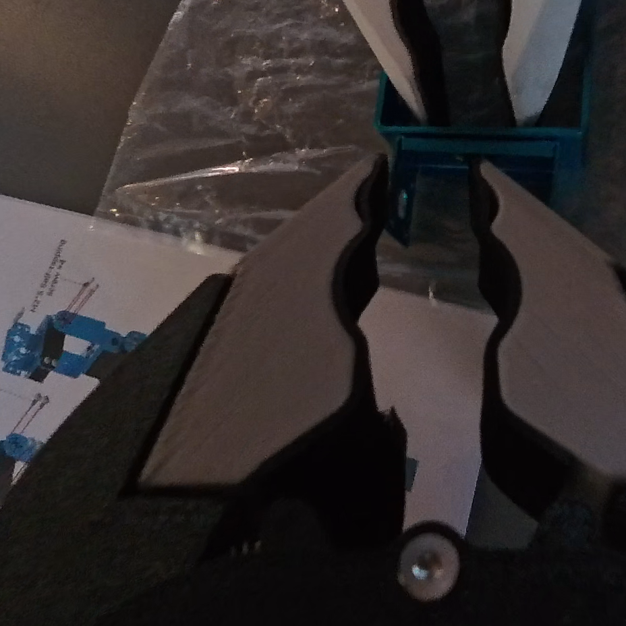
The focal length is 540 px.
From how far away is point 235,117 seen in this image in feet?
0.622

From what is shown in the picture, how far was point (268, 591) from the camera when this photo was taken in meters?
0.057

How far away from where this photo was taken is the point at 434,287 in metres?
0.153

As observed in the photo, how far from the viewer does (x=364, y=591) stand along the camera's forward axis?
0.055 m
